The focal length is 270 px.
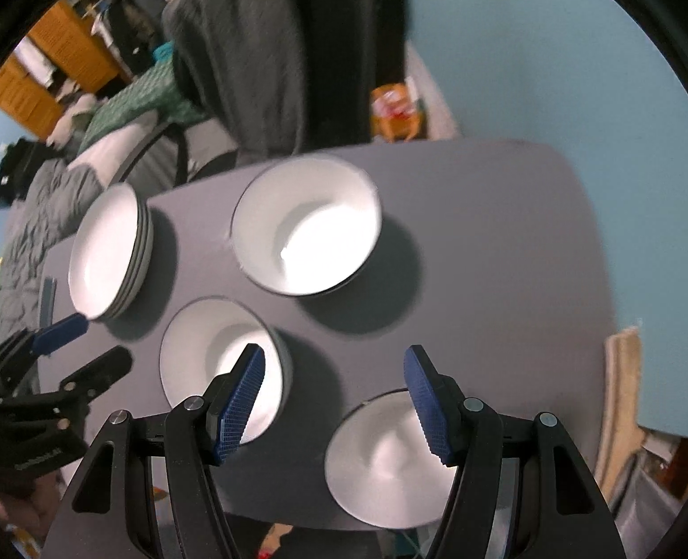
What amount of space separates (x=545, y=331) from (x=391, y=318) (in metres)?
0.140

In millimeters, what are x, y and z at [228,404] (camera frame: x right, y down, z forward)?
(-35, 38, 73)

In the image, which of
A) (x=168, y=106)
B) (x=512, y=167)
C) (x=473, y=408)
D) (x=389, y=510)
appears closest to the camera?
(x=473, y=408)

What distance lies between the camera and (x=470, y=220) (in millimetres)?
217

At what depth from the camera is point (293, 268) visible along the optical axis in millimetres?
212

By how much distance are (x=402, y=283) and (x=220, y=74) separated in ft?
1.336

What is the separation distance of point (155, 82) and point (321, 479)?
5.606 feet

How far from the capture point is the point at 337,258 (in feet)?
0.680

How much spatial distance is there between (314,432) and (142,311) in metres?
0.225

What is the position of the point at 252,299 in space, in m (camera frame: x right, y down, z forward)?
(-0.079, 0.017, 0.231)

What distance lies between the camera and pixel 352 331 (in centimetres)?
21.3

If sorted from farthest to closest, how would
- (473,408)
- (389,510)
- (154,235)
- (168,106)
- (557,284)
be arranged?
1. (168,106)
2. (154,235)
3. (557,284)
4. (389,510)
5. (473,408)

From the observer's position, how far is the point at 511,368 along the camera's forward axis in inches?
7.40

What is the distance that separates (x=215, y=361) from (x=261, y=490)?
13.1 centimetres

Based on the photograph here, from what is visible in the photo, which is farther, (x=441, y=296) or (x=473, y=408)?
(x=441, y=296)

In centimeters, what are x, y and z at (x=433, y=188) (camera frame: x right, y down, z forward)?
(8.0, -8.1, 22.8)

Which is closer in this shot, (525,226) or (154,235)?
(525,226)

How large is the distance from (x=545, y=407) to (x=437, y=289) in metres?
0.150

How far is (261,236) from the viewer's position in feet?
0.661

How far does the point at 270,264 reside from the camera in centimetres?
20.7

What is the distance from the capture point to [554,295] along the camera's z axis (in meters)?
0.193

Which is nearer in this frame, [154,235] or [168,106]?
[154,235]

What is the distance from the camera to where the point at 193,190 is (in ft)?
0.879
